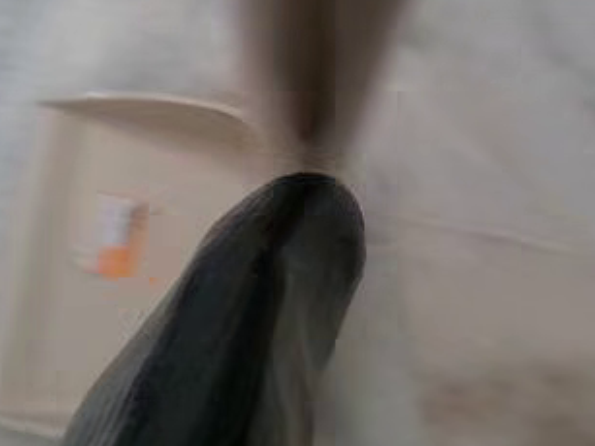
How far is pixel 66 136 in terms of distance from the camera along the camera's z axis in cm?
65.5

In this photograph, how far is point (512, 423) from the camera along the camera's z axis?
683 mm

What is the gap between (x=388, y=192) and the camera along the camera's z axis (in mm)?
690

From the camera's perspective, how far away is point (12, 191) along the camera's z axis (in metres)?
0.65

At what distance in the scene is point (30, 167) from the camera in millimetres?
652

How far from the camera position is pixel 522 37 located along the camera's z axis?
750 millimetres

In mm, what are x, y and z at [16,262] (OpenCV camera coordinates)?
(-214, 30, 642)

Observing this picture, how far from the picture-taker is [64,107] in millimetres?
656

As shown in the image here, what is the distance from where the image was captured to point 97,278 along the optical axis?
2.108 feet

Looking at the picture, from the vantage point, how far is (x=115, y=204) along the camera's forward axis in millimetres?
650

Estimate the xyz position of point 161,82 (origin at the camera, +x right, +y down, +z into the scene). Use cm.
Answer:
(-11.1, -11.8, 67.1)
